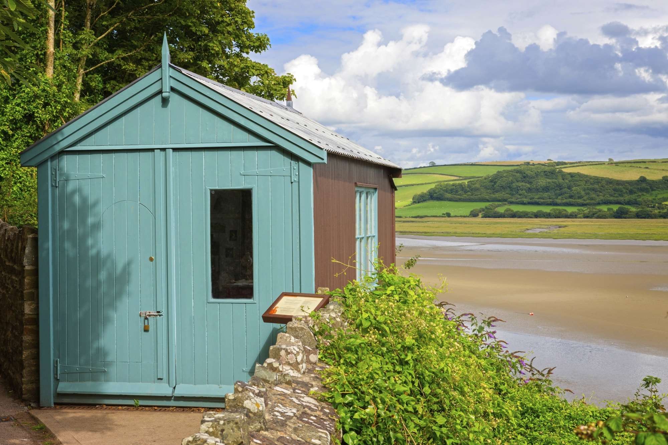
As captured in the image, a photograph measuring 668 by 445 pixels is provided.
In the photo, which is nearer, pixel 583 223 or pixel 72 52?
pixel 72 52

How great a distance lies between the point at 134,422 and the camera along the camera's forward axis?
24.8 feet

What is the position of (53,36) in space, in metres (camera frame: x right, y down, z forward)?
(-7.89, -5.23, 18.61)

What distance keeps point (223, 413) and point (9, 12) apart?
18.3ft

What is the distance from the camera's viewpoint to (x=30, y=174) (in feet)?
53.6

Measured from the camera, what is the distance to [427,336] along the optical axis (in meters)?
6.98

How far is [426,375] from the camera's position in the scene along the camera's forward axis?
21.0 ft

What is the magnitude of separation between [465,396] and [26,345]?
5.52 meters

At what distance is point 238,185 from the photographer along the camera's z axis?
793cm

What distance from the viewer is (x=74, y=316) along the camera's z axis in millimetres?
8273

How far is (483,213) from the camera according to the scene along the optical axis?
76.0 metres

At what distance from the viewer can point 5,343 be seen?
9734 mm

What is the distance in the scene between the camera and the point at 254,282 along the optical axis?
788 centimetres

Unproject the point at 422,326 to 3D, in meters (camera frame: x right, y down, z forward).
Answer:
(0.91, 1.07, 6.78)

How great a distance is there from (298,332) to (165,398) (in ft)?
8.87

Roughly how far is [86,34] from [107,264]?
1382 centimetres

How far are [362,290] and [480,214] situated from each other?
7103 centimetres

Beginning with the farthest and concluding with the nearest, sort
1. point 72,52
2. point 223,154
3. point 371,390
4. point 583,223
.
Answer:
point 583,223 > point 72,52 > point 223,154 > point 371,390

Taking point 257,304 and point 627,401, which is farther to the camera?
point 627,401

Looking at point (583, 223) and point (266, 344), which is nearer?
point (266, 344)

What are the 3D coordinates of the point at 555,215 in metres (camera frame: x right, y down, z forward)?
(23.85, -0.74, 71.00)

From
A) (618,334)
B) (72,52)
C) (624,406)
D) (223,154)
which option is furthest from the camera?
(72,52)

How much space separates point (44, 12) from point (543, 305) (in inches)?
645
